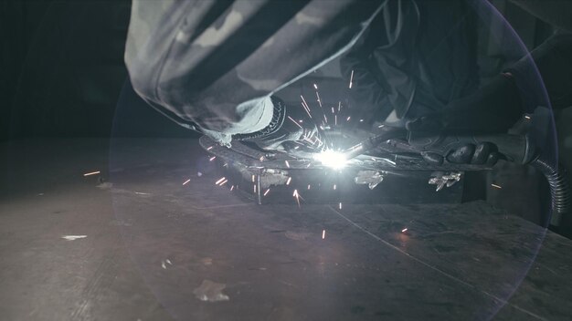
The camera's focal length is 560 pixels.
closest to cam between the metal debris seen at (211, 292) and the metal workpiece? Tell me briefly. It's the metal debris.
